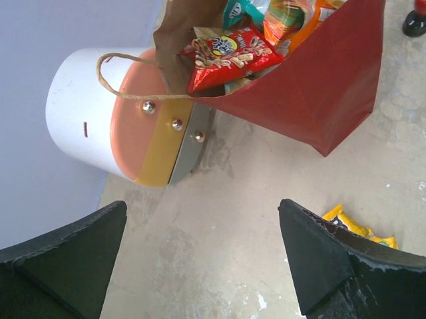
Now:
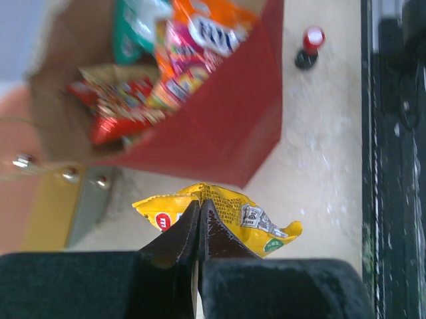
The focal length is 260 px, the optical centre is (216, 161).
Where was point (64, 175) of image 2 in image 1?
[172, 125]
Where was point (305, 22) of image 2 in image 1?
out of view
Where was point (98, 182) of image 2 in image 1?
[195, 137]
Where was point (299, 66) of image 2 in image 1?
[407, 31]
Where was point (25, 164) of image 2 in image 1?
[148, 107]
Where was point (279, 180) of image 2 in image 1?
[365, 151]
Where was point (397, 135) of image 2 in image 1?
out of view
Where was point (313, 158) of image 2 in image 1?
[410, 131]
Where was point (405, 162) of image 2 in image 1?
out of view
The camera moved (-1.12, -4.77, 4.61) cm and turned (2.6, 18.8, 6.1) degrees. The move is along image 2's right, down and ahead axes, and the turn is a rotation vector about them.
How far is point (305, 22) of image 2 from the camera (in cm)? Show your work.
In image 1: out of view, so can't triangulate
Depth by eye ≈ 51.8 cm
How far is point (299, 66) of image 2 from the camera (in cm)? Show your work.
In image 1: (407, 31)
Lens distortion: small
With the camera's turn undone = (407, 31) rotated by (-2.6, -18.8, -6.1) degrees = (285, 51)
Disparity in y = 51 - 66 = -15 px
Pixels from centre = 51 - 161 = -110 px
Depth = (focal length × move down - pixels from centre × move ahead) / disparity = (260 × (-4.77) - (-110) × 4.61) / (-15) = (-1240.2 - (-507.1)) / (-15) = -733.1 / (-15) = 48.9 cm
